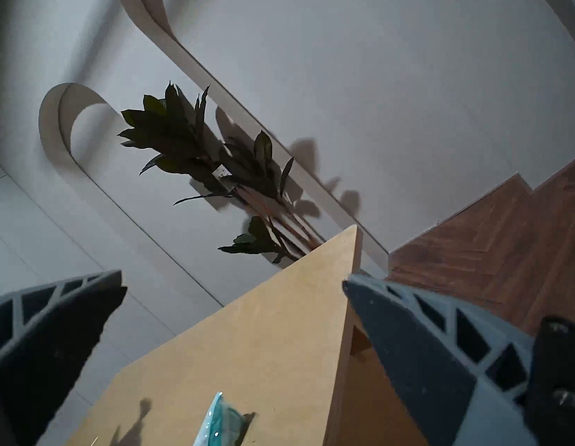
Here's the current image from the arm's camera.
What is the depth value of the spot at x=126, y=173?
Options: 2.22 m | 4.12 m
2.22 m
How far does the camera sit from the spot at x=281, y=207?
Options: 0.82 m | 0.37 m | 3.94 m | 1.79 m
1.79 m
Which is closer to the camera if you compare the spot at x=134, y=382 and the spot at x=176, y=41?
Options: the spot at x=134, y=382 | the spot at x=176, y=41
the spot at x=134, y=382
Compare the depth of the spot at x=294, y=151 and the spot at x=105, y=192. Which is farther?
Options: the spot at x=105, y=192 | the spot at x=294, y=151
the spot at x=105, y=192
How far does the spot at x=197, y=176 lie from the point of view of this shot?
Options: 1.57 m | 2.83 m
1.57 m
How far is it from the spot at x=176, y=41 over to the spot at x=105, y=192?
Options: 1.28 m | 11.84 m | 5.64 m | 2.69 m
1.28 m
